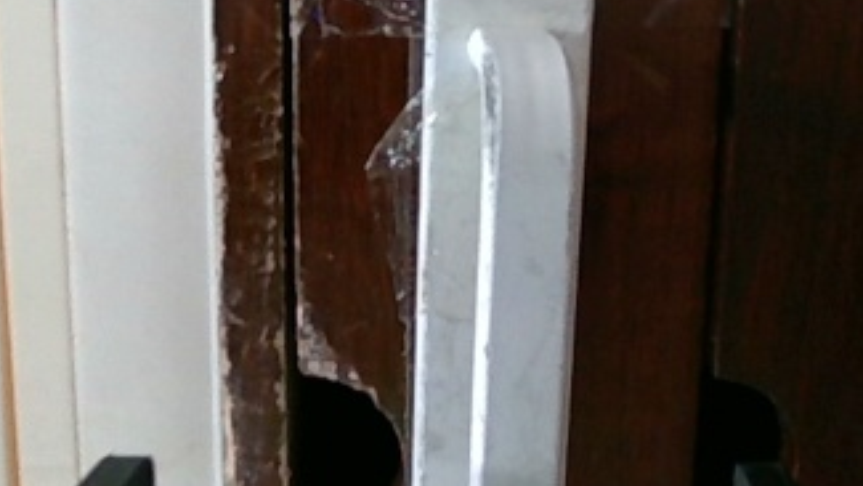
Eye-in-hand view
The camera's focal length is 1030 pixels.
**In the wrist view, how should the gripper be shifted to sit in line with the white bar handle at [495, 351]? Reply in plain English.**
Shift 1.0 centimeters to the right and 1.2 centimeters up.

